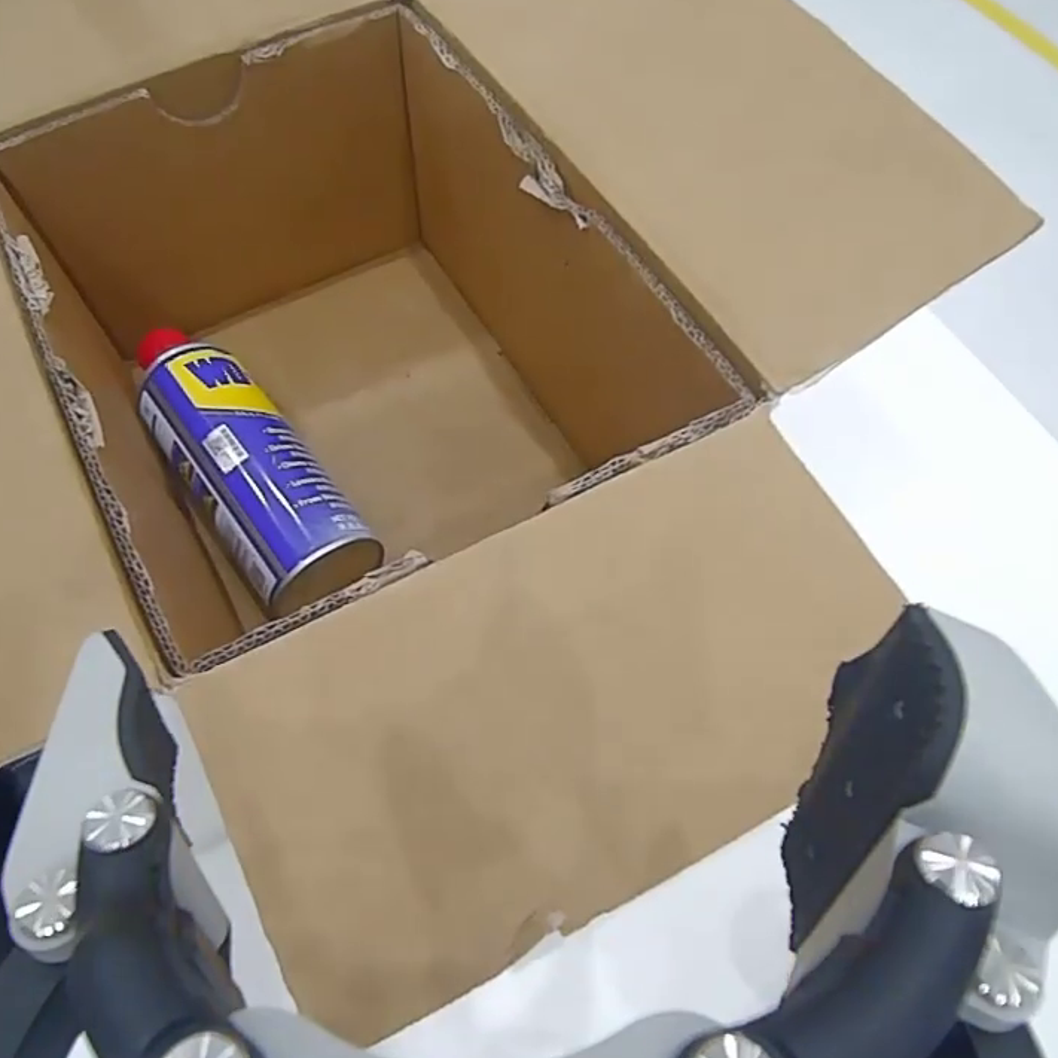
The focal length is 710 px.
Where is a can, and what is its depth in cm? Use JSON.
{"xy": [252, 476], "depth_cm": 34.7}
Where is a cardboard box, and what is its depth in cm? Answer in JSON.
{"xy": [523, 225], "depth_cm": 35.7}
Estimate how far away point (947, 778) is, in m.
0.074
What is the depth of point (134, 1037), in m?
0.064
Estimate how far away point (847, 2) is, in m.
1.701
